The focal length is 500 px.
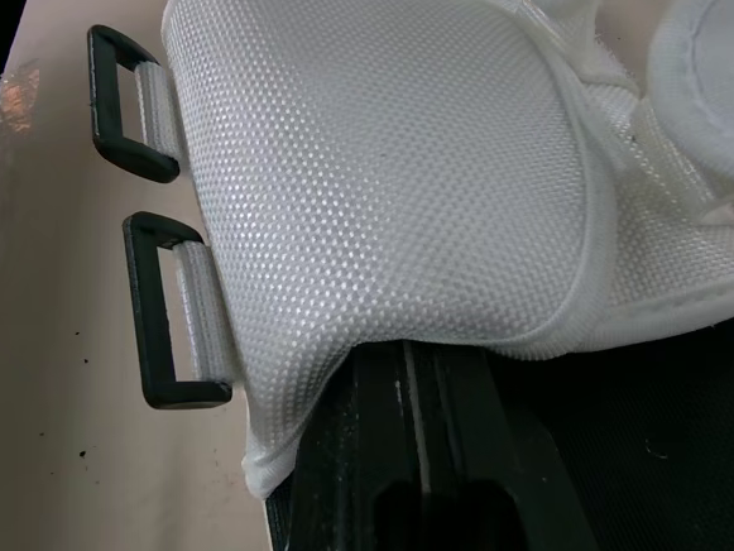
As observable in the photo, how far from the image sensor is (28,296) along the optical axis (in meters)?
0.16

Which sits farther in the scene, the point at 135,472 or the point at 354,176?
the point at 135,472

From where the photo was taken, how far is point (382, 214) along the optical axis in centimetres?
7.2

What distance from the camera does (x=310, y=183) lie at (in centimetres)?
7.6

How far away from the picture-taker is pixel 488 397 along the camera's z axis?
6.3cm

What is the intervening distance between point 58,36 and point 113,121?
0.714 ft

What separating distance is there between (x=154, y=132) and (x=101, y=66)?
0.62 inches

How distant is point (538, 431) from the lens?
6.3cm

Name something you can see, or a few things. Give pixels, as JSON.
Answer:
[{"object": "mesh side panel", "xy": [375, 180]}]

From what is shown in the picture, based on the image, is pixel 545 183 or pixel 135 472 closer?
pixel 545 183

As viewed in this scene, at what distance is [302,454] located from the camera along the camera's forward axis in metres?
0.06

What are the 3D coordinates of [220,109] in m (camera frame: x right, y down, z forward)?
(-0.026, -0.029, 0.088)

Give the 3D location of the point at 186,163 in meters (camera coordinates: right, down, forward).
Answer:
(-0.035, -0.022, 0.097)

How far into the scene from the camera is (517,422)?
0.209ft

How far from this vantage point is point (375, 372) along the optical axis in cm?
6.4

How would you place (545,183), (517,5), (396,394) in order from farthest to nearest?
(517,5) → (545,183) → (396,394)

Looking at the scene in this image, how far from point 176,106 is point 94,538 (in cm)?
9.9

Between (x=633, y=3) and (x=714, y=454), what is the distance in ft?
0.47
